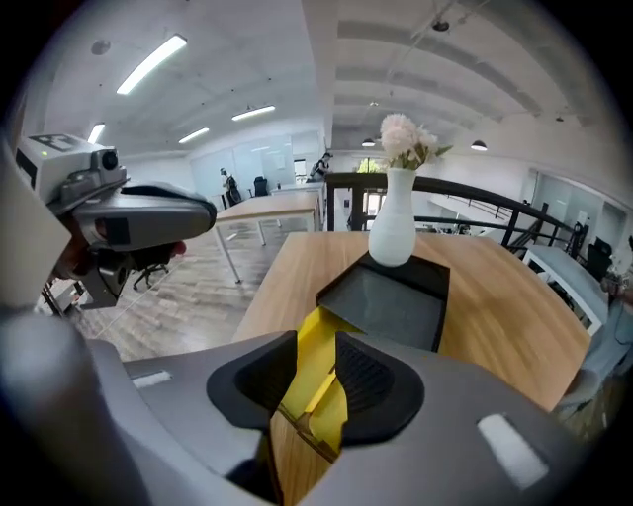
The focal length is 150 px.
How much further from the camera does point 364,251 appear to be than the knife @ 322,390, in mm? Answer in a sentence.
The distance from the camera to point 364,251 exceeds that to the knife @ 322,390 by 353 millimetres.
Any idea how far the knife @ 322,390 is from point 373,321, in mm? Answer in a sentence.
Between the knife @ 322,390 and point 373,321, the distance is 128 millimetres.
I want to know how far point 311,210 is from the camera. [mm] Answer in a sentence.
Point 311,210 appears at a camera distance of 1078 millimetres.
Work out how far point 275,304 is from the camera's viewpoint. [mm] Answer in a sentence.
The distance between the lens and point 275,304 is 338 millimetres.
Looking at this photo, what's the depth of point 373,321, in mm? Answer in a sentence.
In this image, the depth of point 373,321 is roughly 216 millimetres.
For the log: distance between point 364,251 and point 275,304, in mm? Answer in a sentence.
Measured in 3D, the distance from point 364,251 to point 275,304 is 352 millimetres.
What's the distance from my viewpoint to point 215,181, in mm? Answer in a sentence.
The scene depth at point 215,181 is 4655 millimetres.
